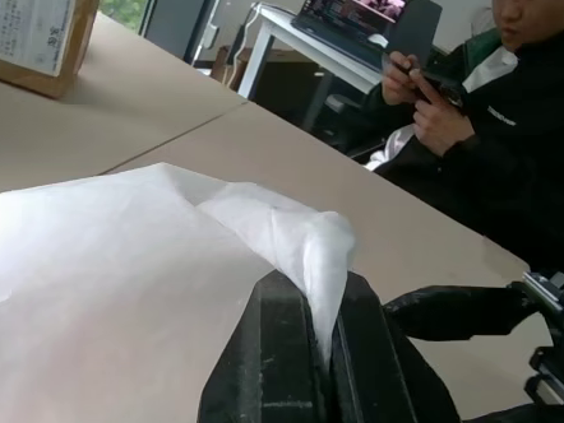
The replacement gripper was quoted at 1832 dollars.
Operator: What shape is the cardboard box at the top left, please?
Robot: It is box-shaped, with flat sides and straight edges.
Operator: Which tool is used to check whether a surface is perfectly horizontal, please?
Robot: A spirit level
Operator: Would you say the spot at (x=328, y=305) is behind the seated person @ (x=537, y=106), depth-wise, from the camera's view?
Robot: No.
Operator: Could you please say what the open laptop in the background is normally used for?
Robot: It is normally used for computing tasks such as working, browsing or watching videos.
Operator: distance from the seated person @ (x=537, y=106) to the spot at (x=400, y=331)? Use centimeters. A rough figure will do. Just the number.
Robot: 95
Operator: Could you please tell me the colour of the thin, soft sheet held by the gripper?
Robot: White
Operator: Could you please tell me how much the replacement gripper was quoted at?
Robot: 1832 dollars
Operator: What's the z-distance of the spot at (x=331, y=297) from the camera? Use centimeters. A rough figure will do. Just the number.
Robot: 7
